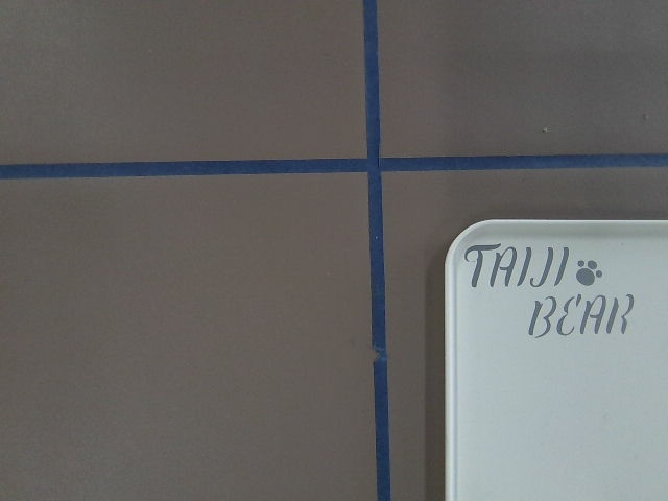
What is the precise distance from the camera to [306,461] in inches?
13.66

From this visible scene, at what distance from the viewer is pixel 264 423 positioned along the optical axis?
34.5 centimetres

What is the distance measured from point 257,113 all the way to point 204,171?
0.056 meters

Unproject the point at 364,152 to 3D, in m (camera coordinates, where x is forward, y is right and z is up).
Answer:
(0.349, 0.022, 0.072)

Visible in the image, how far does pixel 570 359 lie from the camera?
0.358m

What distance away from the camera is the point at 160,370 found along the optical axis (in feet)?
1.116

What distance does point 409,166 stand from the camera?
1.152 ft

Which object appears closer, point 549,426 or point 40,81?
point 40,81

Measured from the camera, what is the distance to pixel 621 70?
1.187 feet

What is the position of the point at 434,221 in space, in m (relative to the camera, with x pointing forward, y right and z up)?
(0.352, 0.073, 0.023)

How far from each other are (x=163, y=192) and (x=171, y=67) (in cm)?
8.8

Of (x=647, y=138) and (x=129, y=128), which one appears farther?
(x=647, y=138)

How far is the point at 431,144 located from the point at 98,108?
0.773 feet

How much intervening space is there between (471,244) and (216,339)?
0.194 metres

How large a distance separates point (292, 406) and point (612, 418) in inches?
9.32

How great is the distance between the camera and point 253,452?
0.344 meters

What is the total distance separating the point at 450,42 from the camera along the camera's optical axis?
35.3 centimetres

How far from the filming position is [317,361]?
34.7 cm

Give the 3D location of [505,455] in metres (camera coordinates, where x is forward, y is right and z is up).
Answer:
(0.353, 0.124, -0.147)

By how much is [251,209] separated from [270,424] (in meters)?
0.153
